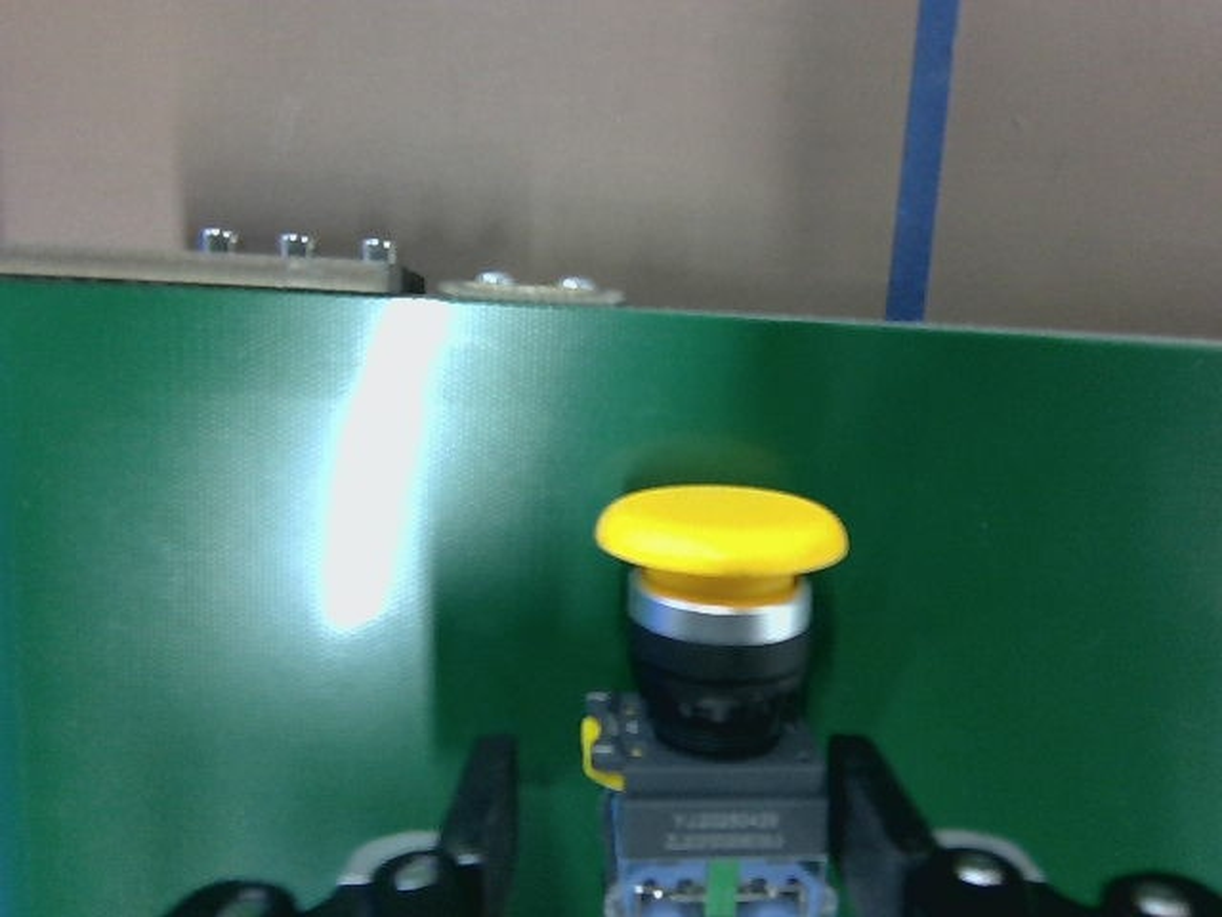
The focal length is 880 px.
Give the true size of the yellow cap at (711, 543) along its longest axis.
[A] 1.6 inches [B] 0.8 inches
[A] 1.6 inches
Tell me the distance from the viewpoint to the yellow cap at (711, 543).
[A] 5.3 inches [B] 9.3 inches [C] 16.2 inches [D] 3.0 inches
[A] 5.3 inches
